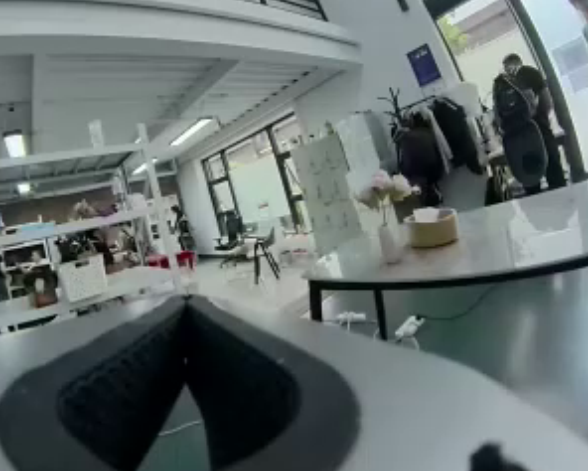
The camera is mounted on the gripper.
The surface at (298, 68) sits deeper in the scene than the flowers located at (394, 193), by 3.04 metres.
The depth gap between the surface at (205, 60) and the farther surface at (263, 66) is 0.79 metres.
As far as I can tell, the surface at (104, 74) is 2.20 metres from the camera.
